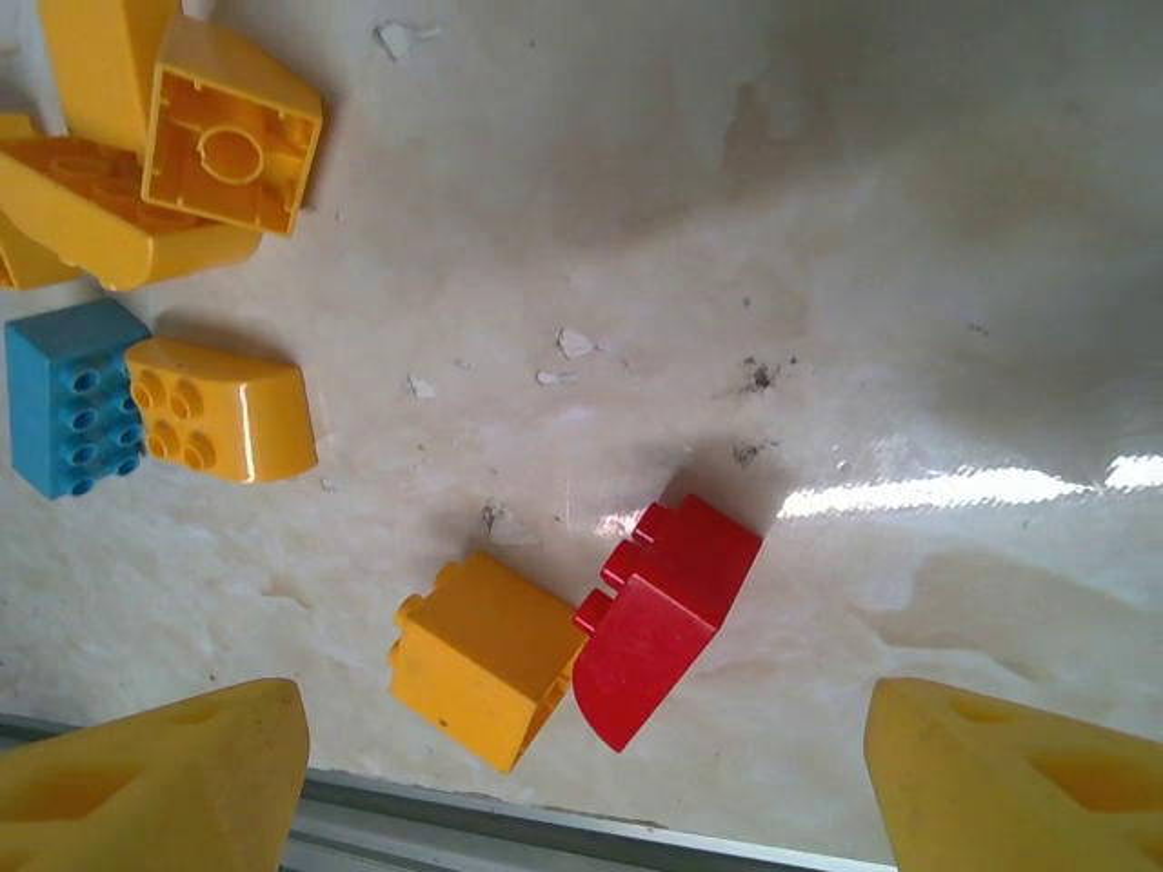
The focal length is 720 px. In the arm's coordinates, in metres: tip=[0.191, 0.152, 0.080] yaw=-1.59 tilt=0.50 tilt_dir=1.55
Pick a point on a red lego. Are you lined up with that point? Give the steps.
Red lego: at (676, 576)
Spot straight below the gripper: (747, 480)
Offset right in the picture ≈ -0.005 m
Offset up in the picture ≈ -0.008 m
Picture right, in the arm's axes = (cos(yaw), sin(yaw)) = (cos(-1.59), sin(-1.59)) = (-0.019, -1.000)
Picture up, in the arm's axes = (-sin(yaw), cos(yaw)) = (1.000, -0.019)
Move = offset right × picture right + offset up × picture up = -0.005 × (-0.019, -1.000) + (-0.008) × (1.000, -0.019) = (-0.008, 0.005) m
Goal = tip + move = (0.191, 0.152) + (-0.008, 0.005) = (0.183, 0.157) m
Length of the move = √((-0.008)² + 0.005²) = 0.009 m
Lined up (within 0.02 m)? 0.009 < 0.02, so yes
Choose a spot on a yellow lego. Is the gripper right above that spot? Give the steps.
Yellow lego: at (486, 649)
Spot straight below the gripper: (747, 480)
Offset right in the picture ≈ -0.051 m
Offset up in the picture ≈ -0.046 m
Picture right, in the arm's axes = (cos(yaw), sin(yaw)) = (cos(-1.59), sin(-1.59)) = (-0.019, -1.000)
Picture up, in the arm's axes = (-sin(yaw), cos(yaw)) = (1.000, -0.019)
Move = offset right × picture right + offset up × picture up = -0.051 × (-0.019, -1.000) + (-0.046) × (1.000, -0.019) = (-0.045, 0.052) m
Goal = tip + move = (0.191, 0.152) + (-0.045, 0.052) = (0.146, 0.204) m
Length of the move = √((-0.045)² + 0.052²) = 0.069 m
Lined up (within 0.02 m)? 0.069 ≥ 0.02, so no
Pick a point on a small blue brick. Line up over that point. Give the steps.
Small blue brick: at (75, 418)
Spot straight below the gripper: (747, 480)
Offset right in the picture ≈ -0.206 m
Offset up in the picture ≈ -0.018 m (measured parallel to the ground, though from here the point appears above the landing spot)
Picture right, in the arm's axes = (cos(yaw), sin(yaw)) = (cos(-1.59), sin(-1.59)) = (-0.019, -1.000)
Picture up, in the arm's axes = (-sin(yaw), cos(yaw)) = (1.000, -0.019)
Move = offset right × picture right + offset up × picture up = -0.206 × (-0.019, -1.000) + (-0.018) × (1.000, -0.019) = (-0.014, 0.206) m
Goal = tip + move = (0.191, 0.152) + (-0.014, 0.206) = (0.177, 0.358) m
Length of the move = √((-0.014)² + 0.206²) = 0.206 m
Lined up before moving (within 0.02 m)? 0.206 ≥ 0.02, so no
